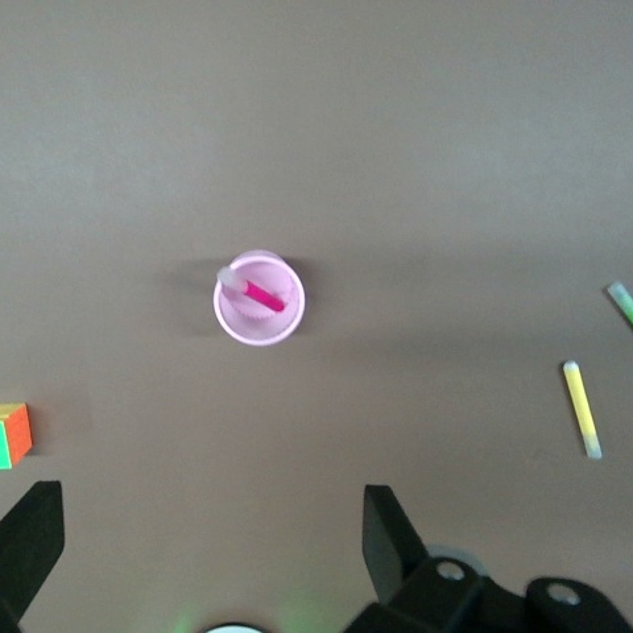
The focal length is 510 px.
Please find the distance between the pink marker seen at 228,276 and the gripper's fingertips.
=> About 34.6 centimetres.
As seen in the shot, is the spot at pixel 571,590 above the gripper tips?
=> No.
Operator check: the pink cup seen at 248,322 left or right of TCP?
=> Right.
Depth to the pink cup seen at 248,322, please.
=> About 57.9 centimetres.
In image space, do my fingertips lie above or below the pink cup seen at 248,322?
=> Below.
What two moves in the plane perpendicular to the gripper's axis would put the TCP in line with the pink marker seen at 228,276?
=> Left 0.6 centimetres, up 7.7 centimetres.
